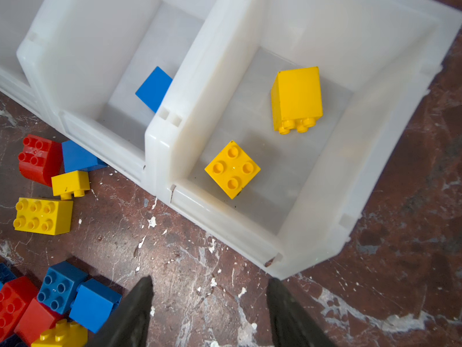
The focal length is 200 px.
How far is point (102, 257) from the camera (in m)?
0.208
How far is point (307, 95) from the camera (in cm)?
15.8
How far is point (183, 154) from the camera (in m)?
0.150
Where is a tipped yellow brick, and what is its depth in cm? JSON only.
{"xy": [296, 96], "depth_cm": 15.9}
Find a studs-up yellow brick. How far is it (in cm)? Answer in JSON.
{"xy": [232, 168], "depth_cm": 15.2}
